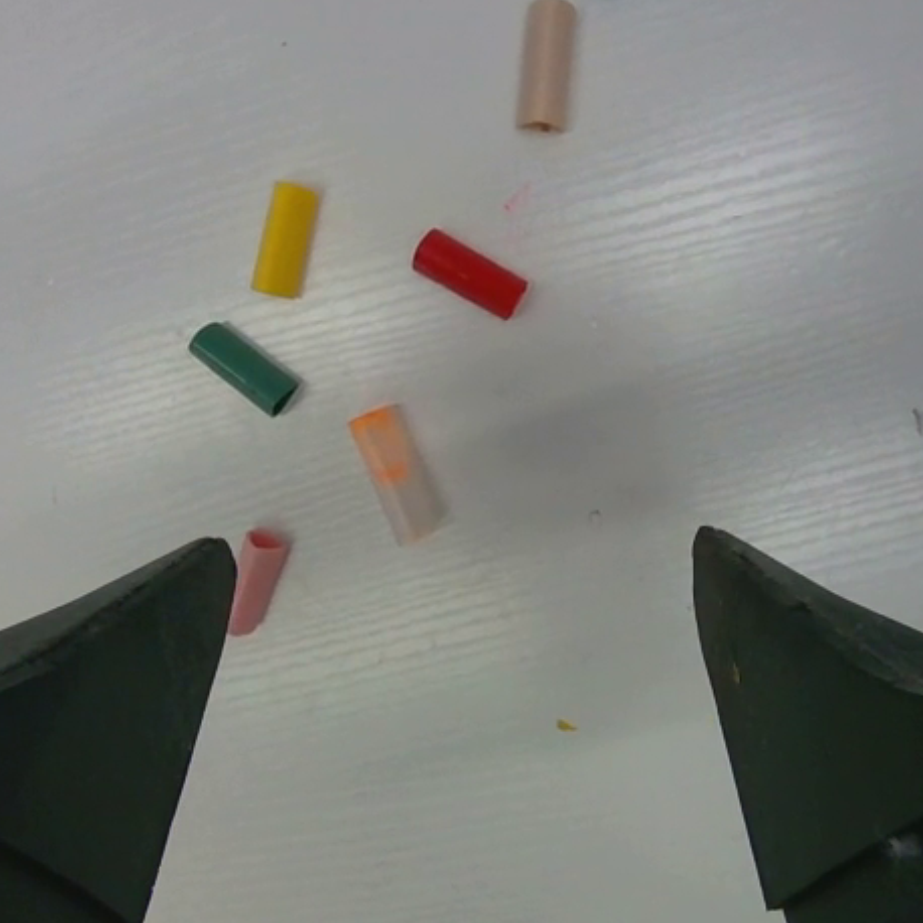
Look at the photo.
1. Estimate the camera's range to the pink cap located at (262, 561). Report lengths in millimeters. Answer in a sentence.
The camera sees the pink cap located at (262, 561) at a depth of 232 millimeters.
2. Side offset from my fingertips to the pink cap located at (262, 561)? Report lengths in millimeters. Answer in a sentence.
The lateral offset of the pink cap located at (262, 561) from the gripper fingertips is 60 millimeters to the left.
